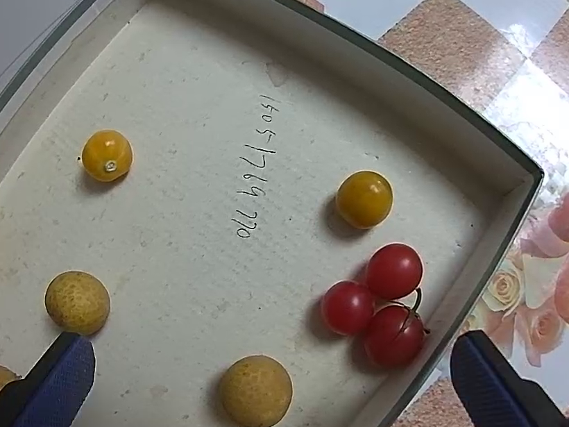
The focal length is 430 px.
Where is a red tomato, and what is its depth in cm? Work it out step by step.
Location: (395, 268)
Endpoints: (393, 244), (393, 299)
Size in the image = 299 − 244 = 55 px
True size ≈ 2.1 cm
Distance from the camera = focal length × true size / size in the image = 430 × 2.1 / 55 = 16.4 cm
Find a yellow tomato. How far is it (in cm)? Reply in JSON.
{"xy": [106, 155], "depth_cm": 16.8}
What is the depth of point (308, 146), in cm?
17.9
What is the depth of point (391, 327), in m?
0.148
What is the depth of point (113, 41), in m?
0.202
